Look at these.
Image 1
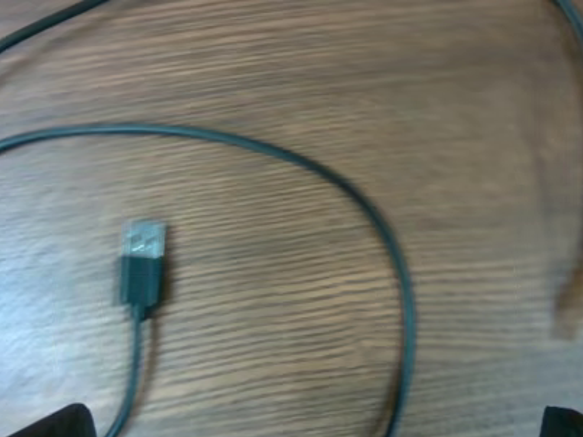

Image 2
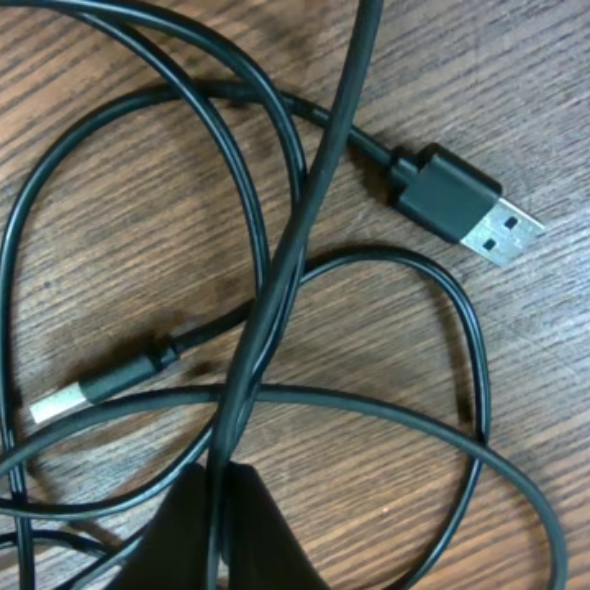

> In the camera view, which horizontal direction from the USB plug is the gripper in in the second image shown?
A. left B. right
A. left
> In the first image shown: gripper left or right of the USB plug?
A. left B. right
B. right
